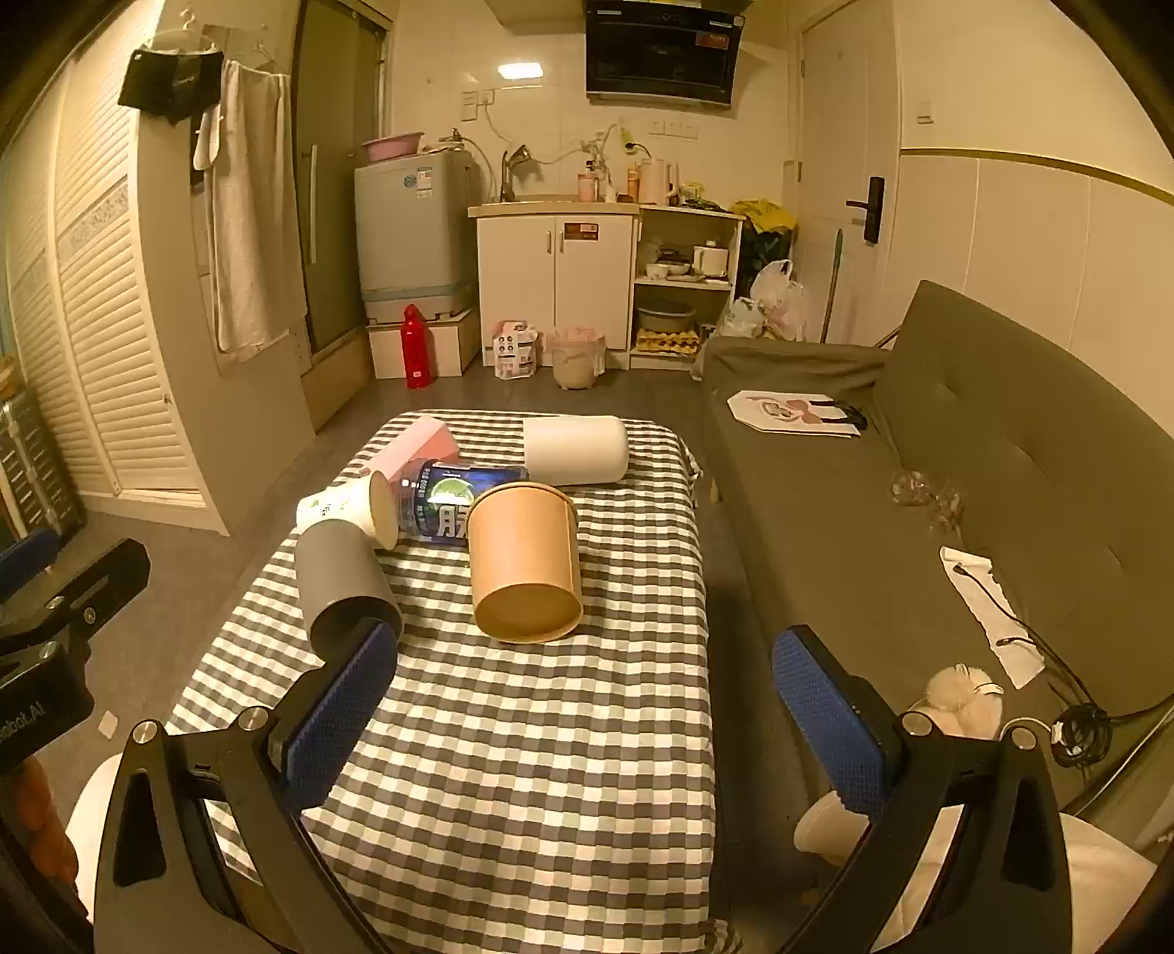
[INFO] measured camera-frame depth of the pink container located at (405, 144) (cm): 148.9
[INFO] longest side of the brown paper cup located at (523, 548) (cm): 11.7
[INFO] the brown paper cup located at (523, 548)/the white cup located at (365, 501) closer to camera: brown paper cup
